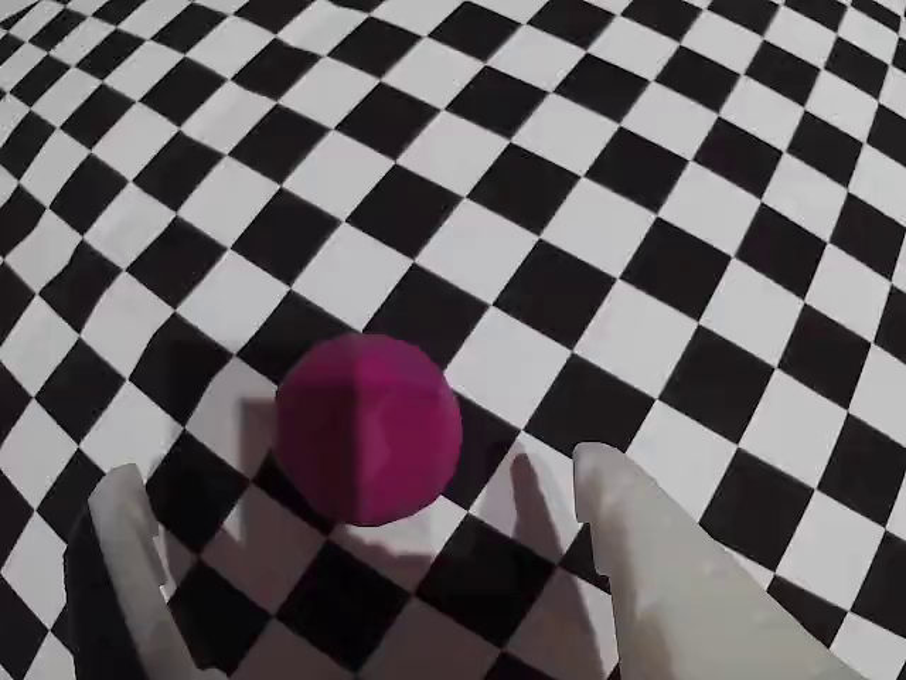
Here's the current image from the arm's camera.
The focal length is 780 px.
<question>Can the hand, opened 2 cm, get around the pink ball seen at 370,425?</question>
<answer>no</answer>
<question>At what distance from the camera does the pink ball seen at 370,425 appear?</question>
<answer>12.1 cm</answer>
